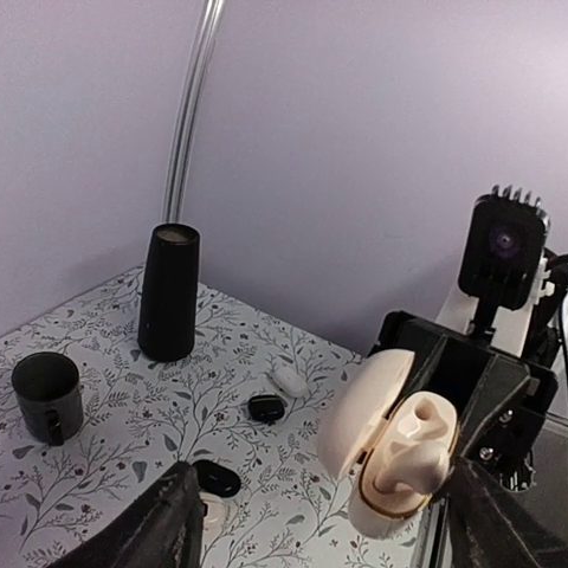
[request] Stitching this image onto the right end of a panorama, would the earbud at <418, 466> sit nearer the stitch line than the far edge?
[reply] no
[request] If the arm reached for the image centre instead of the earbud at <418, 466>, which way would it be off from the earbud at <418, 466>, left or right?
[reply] left
